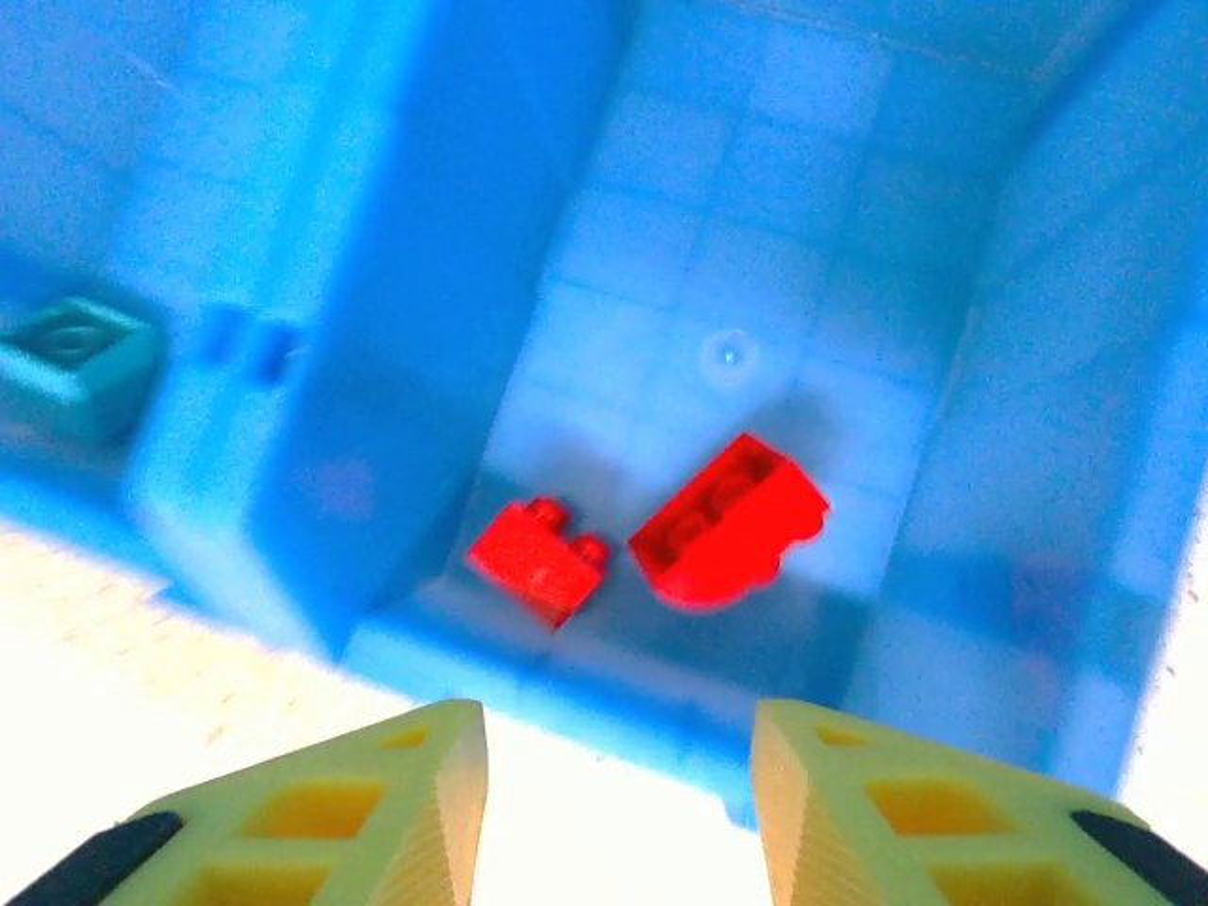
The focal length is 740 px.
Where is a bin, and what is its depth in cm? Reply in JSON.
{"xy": [459, 259], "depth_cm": 17.2}
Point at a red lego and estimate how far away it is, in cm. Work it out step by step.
Pixel: (714, 546)
Opposite edges: (661, 597), (798, 468)
Span in the image = √((798 - 661)² + (597 - 468)²) = 188 px
Actual span ≈ 4.8 cm
Depth = focal length · actual span / span in the image = 740 · 4.8 / 188 = 18.9 cm
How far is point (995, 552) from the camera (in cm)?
14.8
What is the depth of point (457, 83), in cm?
14.6
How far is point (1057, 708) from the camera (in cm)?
10.9
